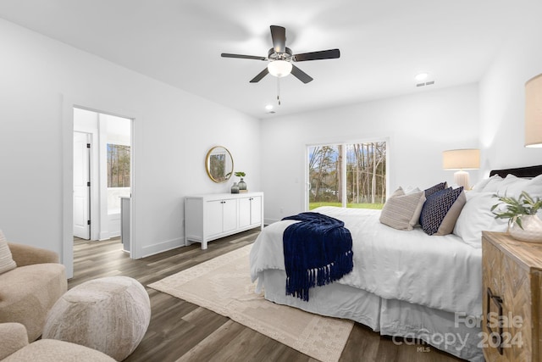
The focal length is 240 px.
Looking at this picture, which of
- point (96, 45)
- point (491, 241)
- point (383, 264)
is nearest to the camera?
point (491, 241)

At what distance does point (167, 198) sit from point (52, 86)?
76.5 inches

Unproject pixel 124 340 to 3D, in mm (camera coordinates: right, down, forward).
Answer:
(-889, 963, 1456)

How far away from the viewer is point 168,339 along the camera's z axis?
171 cm

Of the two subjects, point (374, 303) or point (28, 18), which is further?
point (28, 18)

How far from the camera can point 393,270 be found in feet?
5.48

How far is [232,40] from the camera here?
2635 millimetres

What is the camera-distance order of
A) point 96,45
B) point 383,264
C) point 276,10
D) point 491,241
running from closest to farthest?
1. point 491,241
2. point 383,264
3. point 276,10
4. point 96,45

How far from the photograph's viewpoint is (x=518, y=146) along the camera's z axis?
231 centimetres

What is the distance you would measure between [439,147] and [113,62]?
16.6ft

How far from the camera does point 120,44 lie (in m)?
2.72

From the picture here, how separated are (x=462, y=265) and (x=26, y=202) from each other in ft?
12.5

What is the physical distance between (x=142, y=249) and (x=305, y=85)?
3521 mm

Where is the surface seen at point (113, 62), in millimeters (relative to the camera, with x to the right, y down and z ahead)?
(-2045, -1544, 3133)

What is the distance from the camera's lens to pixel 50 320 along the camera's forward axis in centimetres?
139

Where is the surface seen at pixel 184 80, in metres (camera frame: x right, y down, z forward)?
(-1.35, -1.55, 3.74)

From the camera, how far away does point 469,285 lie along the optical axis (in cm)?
147

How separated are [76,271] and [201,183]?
217 centimetres

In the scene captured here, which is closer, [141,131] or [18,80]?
[18,80]

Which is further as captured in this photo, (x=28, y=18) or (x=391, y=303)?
(x=28, y=18)

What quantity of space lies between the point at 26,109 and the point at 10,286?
1.85 metres

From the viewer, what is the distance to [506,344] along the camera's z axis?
1.00m

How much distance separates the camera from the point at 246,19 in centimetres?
229
